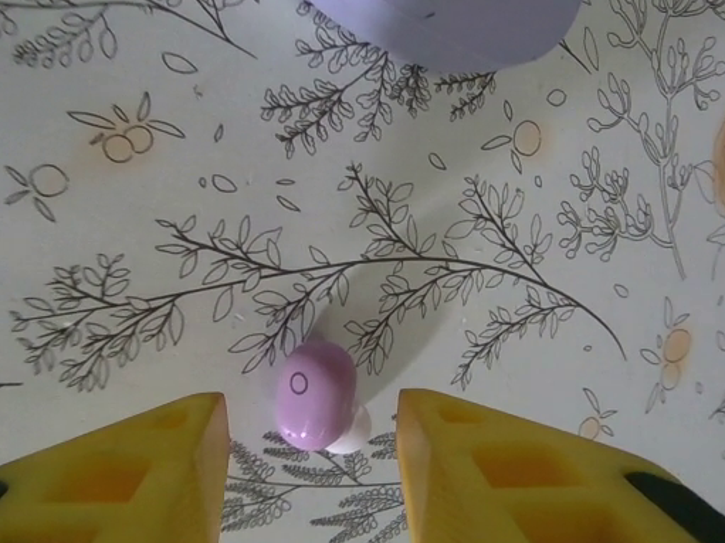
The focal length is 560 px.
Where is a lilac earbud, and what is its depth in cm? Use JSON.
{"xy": [321, 416], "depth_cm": 10.8}
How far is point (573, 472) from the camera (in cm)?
6.5
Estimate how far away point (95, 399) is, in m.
0.102
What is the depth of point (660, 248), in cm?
16.5
